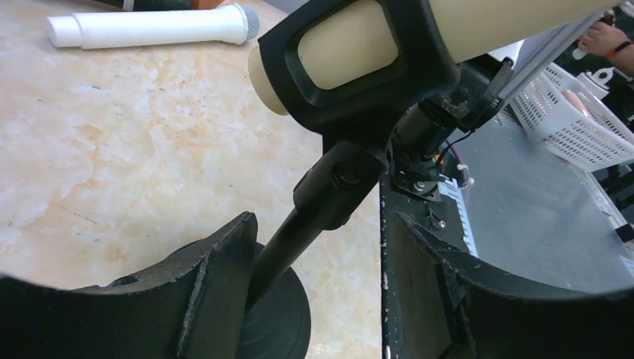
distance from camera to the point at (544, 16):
6.8 cm
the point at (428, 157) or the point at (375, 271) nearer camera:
the point at (375, 271)
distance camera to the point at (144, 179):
25.6 cm
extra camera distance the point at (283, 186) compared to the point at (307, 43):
23.3 cm
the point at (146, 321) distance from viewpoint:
5.6 cm
